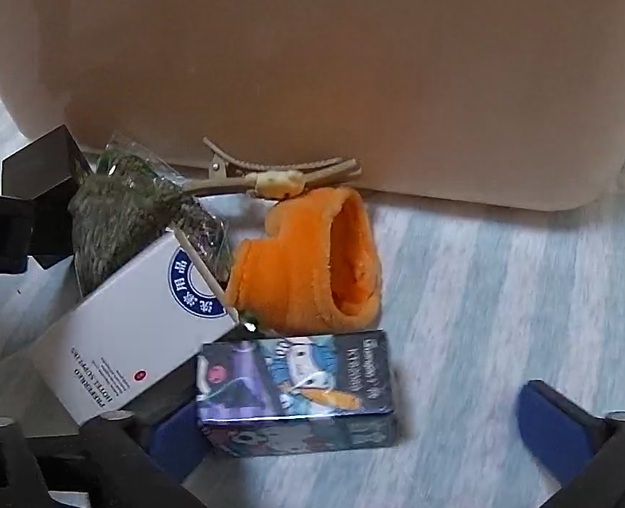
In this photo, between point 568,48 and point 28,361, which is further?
point 28,361

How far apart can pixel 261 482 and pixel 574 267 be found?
0.411 feet

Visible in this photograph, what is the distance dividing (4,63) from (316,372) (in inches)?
6.90

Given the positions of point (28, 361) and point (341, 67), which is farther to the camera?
point (28, 361)

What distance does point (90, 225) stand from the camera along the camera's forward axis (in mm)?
167

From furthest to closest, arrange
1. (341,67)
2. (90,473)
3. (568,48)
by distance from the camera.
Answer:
(341,67) > (568,48) > (90,473)

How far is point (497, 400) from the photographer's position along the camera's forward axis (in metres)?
0.148

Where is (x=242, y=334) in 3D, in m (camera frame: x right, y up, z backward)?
(-0.019, -0.022, -0.147)

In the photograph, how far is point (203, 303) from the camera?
0.482 feet

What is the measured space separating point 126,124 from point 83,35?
42 mm

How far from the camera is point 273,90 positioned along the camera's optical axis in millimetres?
161

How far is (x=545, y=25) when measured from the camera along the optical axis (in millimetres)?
118

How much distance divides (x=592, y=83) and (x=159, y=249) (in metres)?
0.129

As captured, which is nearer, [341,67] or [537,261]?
[341,67]

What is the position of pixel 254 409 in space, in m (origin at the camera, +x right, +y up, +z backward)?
(-0.014, -0.037, -0.125)

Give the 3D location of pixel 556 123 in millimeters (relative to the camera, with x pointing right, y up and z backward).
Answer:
(70, 39, -143)

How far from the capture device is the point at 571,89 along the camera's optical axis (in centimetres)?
13.2

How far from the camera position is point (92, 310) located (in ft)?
0.481

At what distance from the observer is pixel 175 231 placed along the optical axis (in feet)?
0.493

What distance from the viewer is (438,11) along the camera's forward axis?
0.404 ft

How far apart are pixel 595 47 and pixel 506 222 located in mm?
80

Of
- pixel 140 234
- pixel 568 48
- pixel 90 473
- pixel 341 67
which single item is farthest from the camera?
pixel 140 234

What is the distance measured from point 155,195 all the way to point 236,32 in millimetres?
61
